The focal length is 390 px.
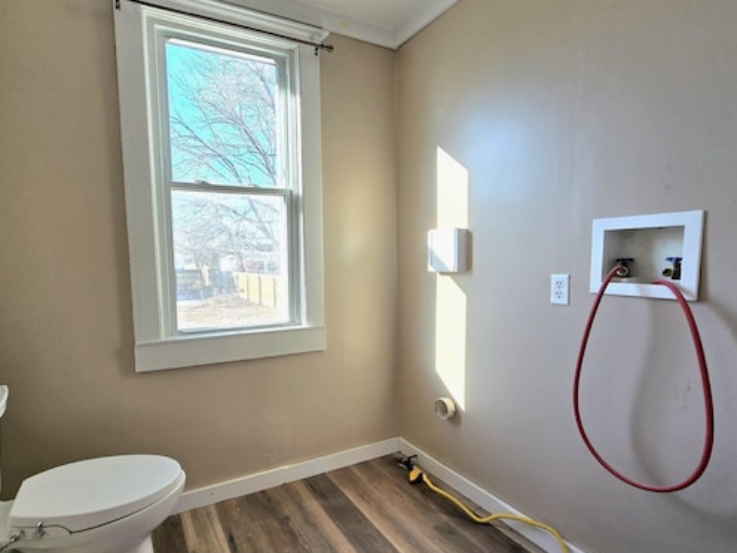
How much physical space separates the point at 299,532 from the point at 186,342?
98cm

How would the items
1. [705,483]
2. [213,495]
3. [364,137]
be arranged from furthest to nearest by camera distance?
[364,137] → [213,495] → [705,483]

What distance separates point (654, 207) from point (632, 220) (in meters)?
0.06

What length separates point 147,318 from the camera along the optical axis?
5.28ft

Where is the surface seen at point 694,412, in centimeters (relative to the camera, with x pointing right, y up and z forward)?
(93, -40, 122)

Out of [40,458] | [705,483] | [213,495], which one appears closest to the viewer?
[705,483]

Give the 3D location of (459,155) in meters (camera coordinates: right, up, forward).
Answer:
(0.42, 0.56, 1.95)

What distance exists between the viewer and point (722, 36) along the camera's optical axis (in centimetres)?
118

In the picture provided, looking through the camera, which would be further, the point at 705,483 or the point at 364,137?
the point at 364,137

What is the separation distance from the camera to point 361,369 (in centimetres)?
226

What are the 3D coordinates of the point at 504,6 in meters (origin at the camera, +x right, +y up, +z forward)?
(0.54, 1.09, 1.73)

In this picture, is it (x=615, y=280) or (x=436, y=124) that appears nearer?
(x=615, y=280)

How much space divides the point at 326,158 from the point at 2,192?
54.9 inches

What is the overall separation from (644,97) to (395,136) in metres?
1.25

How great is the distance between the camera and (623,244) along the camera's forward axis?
143 cm

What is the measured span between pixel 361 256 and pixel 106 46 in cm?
148

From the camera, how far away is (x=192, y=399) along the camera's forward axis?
1.74m

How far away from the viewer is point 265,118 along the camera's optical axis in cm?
199

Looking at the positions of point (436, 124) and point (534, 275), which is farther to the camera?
point (436, 124)

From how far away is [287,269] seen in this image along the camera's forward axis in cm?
205

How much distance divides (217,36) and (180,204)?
795 mm

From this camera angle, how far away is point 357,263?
2226 millimetres

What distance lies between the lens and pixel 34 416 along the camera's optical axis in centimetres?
141
